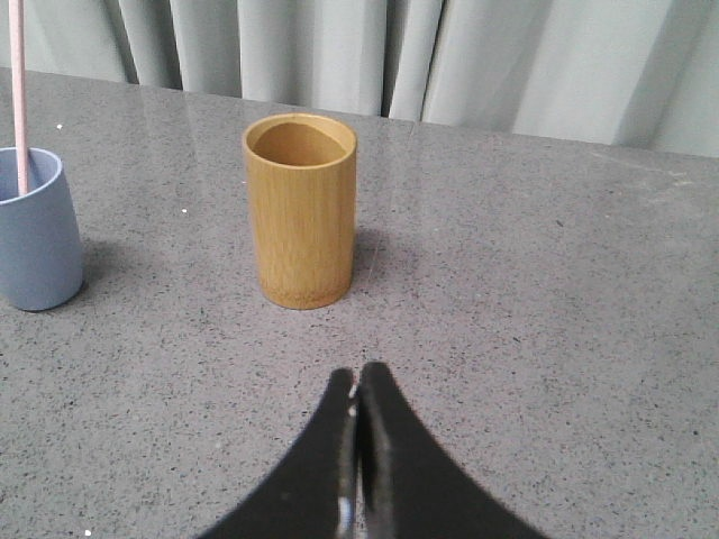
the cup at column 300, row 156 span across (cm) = 7.4
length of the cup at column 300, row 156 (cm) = 14.7
